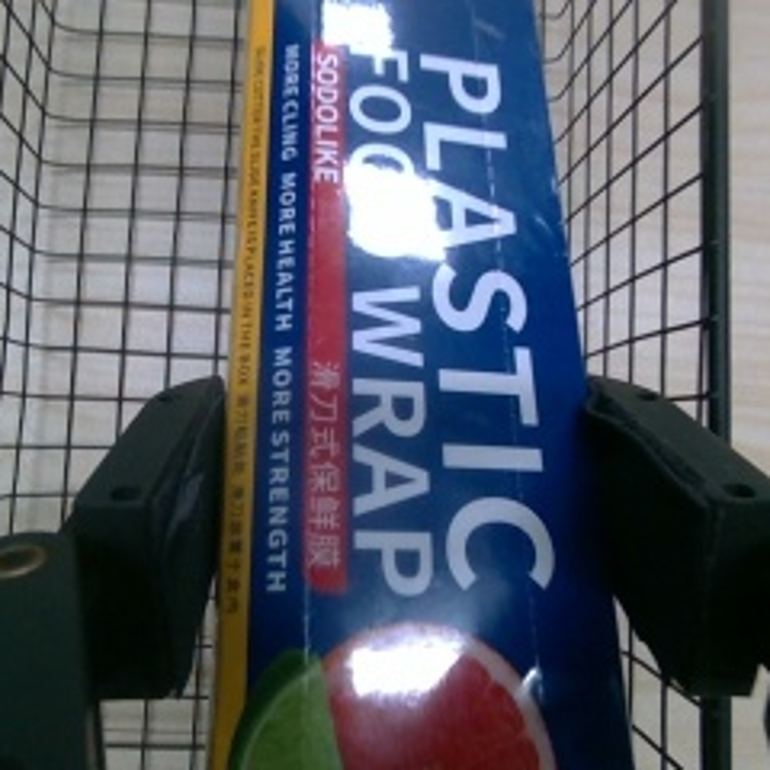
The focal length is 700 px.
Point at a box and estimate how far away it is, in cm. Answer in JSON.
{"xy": [415, 601], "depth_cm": 7.4}
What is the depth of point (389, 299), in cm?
8.7
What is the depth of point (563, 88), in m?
0.205
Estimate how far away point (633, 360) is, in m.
0.199
